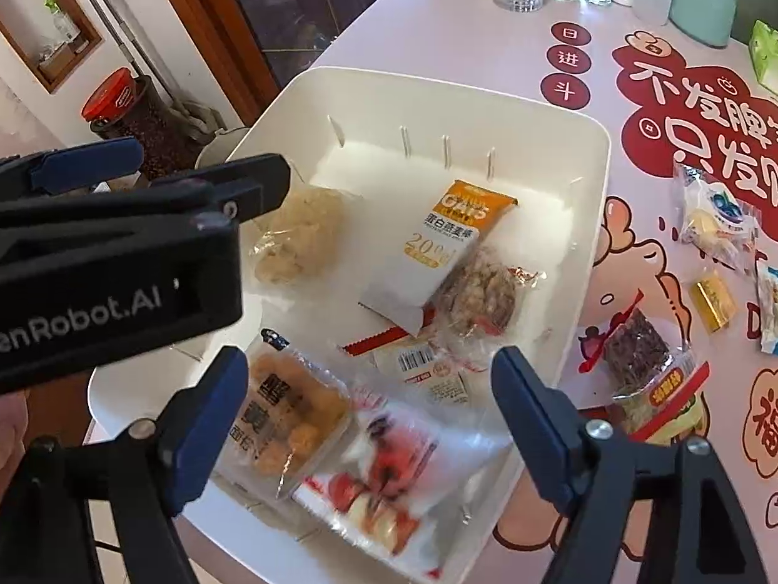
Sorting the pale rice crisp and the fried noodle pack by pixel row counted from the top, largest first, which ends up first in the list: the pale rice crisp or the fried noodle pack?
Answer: the fried noodle pack
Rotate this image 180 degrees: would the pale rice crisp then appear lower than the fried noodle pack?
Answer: yes
